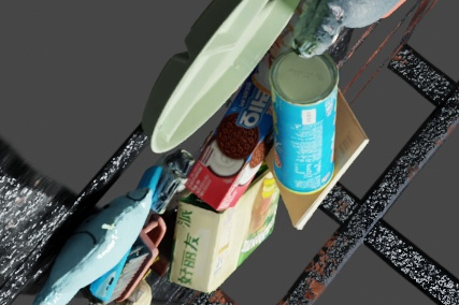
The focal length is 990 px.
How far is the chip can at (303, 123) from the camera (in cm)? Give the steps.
Opposite edges: (303, 57), (303, 194)
Real size across the view ≈ 14.9 cm
Apparent size = 194 − 57 = 137 px
Distance from the camera = focal length × real size / apparent size = 990 × 14.9 / 137 = 107.7 cm
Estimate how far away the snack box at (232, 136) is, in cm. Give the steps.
Opposite edges: (271, 57), (191, 192)
Real size across the view ≈ 18.1 cm
Apparent size = √((271 − 191)² + (192 − 57)²) = 157 px
Distance from the camera = focal length × real size / apparent size = 990 × 18.1 / 157 = 114.1 cm
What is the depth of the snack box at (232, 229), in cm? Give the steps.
Opposite edges: (272, 171), (168, 279)
Real size across the view ≈ 19.6 cm
Apparent size = √((272 − 168)² + (279 − 171)²) = 150 px
Distance from the camera = focal length × real size / apparent size = 990 × 19.6 / 150 = 129.4 cm
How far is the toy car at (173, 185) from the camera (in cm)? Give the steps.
Opposite edges: (181, 149), (156, 213)
Real size across the view ≈ 7.3 cm
Apparent size = √((181 − 156)² + (213 − 149)²) = 69 px
Distance from the camera = focal length × real size / apparent size = 990 × 7.3 / 69 = 104.7 cm
